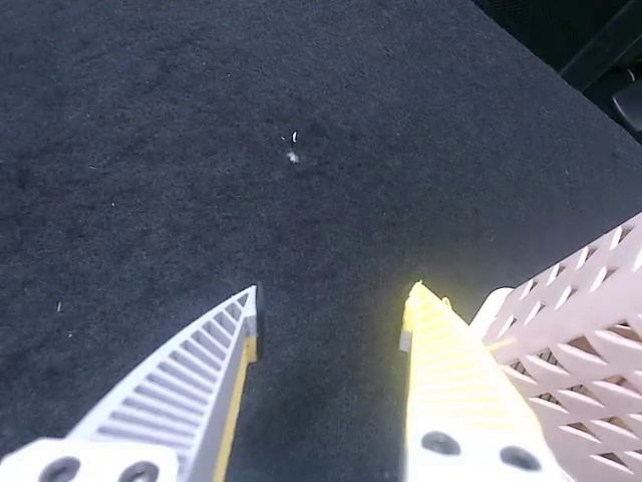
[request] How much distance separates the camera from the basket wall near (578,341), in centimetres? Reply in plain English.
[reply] From the viewpoint of this photo, the basket wall near (578,341) is 14.8 centimetres away.
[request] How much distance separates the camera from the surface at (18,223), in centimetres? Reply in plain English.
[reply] From the viewpoint of this photo, the surface at (18,223) is 17.6 centimetres away.
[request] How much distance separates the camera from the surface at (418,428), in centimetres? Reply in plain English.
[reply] From the viewpoint of this photo, the surface at (418,428) is 8.2 centimetres away.
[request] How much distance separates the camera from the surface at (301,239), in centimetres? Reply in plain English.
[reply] From the viewpoint of this photo, the surface at (301,239) is 21.7 centimetres away.
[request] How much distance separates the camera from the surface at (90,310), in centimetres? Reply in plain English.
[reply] From the viewpoint of this photo, the surface at (90,310) is 17.1 centimetres away.
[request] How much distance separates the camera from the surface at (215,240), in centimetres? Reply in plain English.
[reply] From the viewpoint of this photo, the surface at (215,240) is 20.1 centimetres away.
